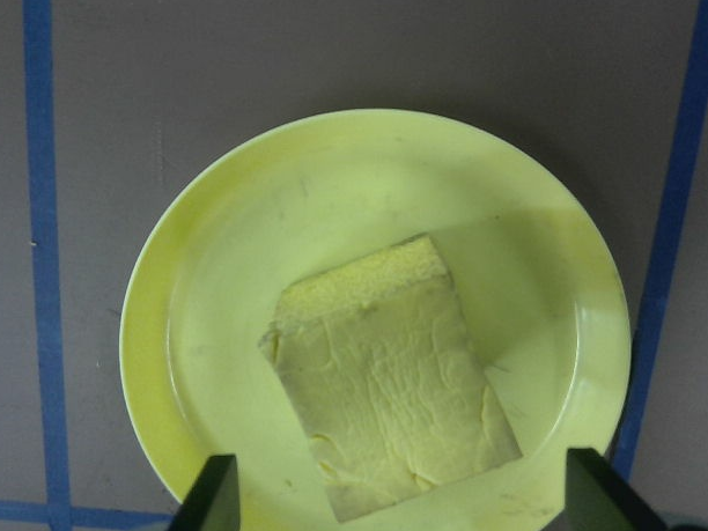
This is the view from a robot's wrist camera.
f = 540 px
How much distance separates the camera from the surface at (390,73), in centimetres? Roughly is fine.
19 cm

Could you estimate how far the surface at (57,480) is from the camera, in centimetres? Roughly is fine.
23 cm

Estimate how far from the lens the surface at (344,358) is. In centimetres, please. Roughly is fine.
15 cm

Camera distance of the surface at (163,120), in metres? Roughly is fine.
0.19 m

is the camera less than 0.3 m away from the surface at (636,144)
yes

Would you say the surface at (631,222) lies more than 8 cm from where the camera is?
yes

